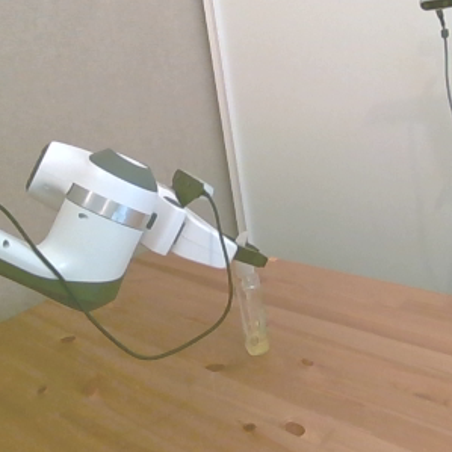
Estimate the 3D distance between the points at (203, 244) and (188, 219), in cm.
3.6
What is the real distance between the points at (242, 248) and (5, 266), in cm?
35.3
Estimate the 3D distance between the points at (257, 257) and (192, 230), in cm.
16.8
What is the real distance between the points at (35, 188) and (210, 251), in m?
0.223
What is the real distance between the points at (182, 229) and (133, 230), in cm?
8.8
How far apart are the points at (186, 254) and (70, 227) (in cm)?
15.5
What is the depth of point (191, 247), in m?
0.747
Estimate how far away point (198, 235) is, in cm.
74.8
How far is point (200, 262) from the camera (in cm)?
75.3
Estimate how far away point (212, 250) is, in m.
0.755
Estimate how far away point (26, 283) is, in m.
0.615
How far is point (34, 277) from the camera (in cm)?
61.7
